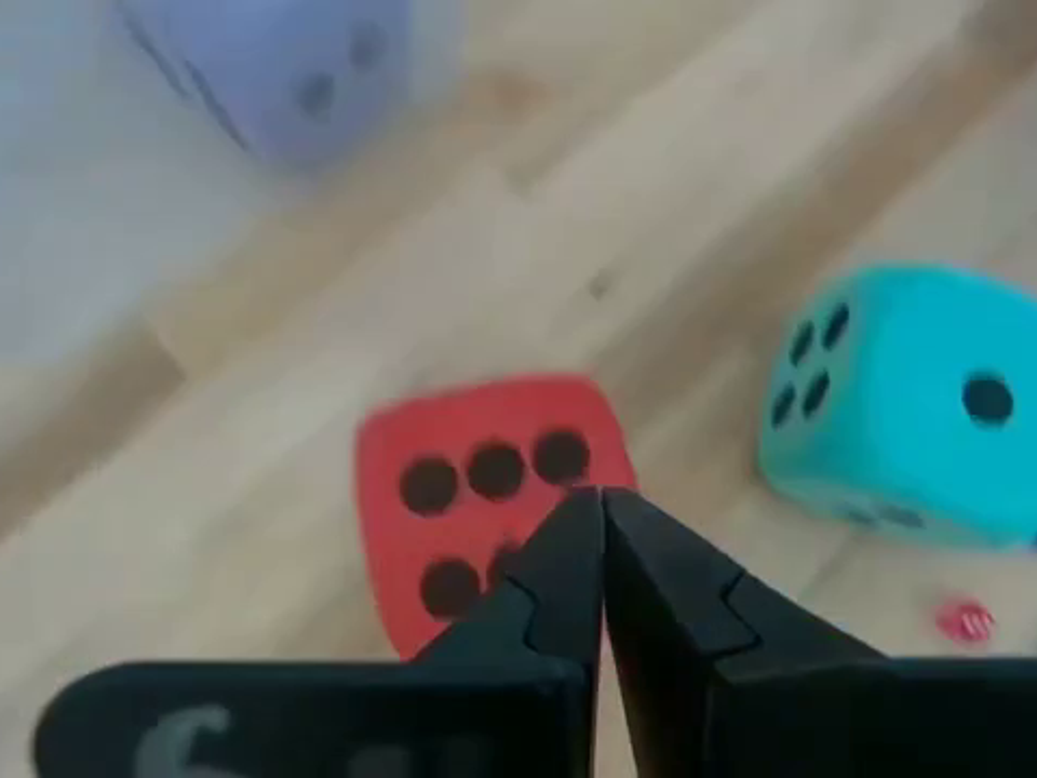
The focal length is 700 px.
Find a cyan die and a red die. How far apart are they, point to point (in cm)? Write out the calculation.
Cyan die: pixel (927, 400), depth ≈ 21.3 cm
Red die: pixel (474, 508), depth ≈ 19.3 cm
Gap in the image plane ≈ 14.0 cm
Depth gap = 21.3 - 19.3 = 2.0 cm
Total distance = sqrt(gap in the image plane^2 + depth gap^2) = sqrt(14.0^2 + 2.0^2) = 14.1 cm
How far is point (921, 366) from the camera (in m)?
0.21
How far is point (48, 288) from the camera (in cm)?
26.5
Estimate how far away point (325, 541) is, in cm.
26.3
